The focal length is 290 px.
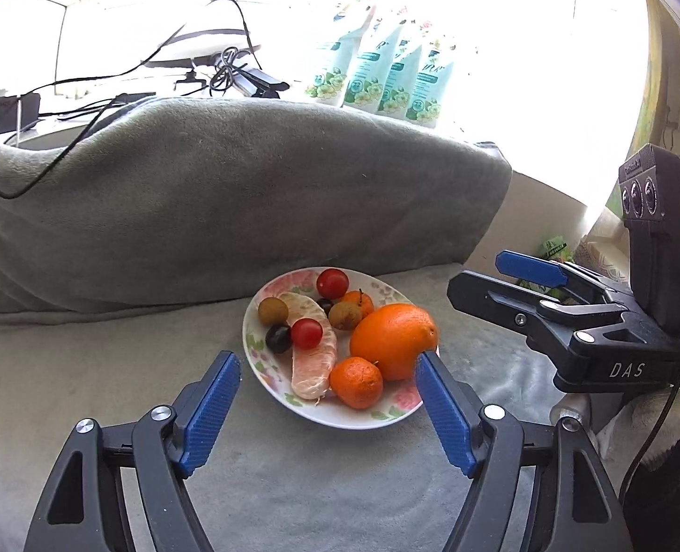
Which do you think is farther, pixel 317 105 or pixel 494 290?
pixel 317 105

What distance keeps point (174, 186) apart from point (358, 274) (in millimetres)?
210

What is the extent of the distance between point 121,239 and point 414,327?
0.243 metres

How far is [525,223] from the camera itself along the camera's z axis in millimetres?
513

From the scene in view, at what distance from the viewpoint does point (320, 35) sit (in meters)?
0.325

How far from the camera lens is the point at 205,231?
0.714 feet

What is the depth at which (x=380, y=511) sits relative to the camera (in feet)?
0.510

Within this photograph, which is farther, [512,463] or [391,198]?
[391,198]

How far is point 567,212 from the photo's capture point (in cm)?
58.5

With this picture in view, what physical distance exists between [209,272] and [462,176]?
31.4 cm

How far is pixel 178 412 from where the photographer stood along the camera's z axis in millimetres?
70

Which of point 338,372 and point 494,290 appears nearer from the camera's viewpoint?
point 494,290

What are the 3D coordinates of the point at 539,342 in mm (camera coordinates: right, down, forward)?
(77, 25, 89)

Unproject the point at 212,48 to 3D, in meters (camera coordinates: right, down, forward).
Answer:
(-0.190, -0.351, 0.305)

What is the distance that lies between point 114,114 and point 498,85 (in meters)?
1.620

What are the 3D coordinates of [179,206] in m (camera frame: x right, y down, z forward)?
(-0.120, -0.053, 0.188)

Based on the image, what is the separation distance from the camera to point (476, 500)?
0.044 meters

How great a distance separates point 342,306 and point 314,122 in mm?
161

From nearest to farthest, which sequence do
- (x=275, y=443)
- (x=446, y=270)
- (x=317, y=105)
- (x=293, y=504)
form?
1. (x=293, y=504)
2. (x=275, y=443)
3. (x=317, y=105)
4. (x=446, y=270)

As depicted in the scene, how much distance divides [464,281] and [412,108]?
0.457 meters

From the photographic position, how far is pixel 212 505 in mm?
133

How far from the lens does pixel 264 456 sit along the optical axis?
174mm

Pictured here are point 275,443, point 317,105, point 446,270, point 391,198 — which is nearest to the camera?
point 275,443
